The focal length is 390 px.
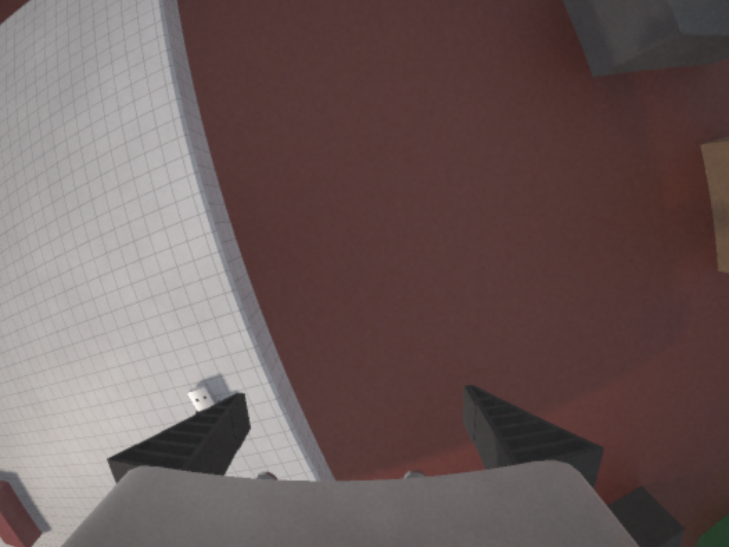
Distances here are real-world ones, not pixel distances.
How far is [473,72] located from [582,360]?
81.2 centimetres

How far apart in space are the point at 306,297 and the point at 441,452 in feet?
1.823

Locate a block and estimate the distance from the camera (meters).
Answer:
(17, 501), 0.203 meters

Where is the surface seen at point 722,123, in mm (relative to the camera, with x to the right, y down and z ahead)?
(1211, -493, 834)

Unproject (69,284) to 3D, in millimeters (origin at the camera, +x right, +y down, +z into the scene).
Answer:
(-169, 8, 178)

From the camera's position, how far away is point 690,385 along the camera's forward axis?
986 mm

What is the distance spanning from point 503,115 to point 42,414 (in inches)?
37.92

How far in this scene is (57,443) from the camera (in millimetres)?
196

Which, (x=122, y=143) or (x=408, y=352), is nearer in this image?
(x=122, y=143)

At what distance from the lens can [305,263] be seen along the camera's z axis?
86.4 centimetres

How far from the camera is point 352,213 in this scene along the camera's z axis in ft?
2.787

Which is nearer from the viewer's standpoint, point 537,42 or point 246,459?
point 246,459

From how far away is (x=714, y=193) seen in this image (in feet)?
2.779

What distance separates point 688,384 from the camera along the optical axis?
98.4 cm

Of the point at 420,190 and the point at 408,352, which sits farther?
the point at 408,352

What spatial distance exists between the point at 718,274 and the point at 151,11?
5.019ft

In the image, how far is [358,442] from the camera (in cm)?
94.7

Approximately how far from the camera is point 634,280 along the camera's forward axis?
35.66 inches
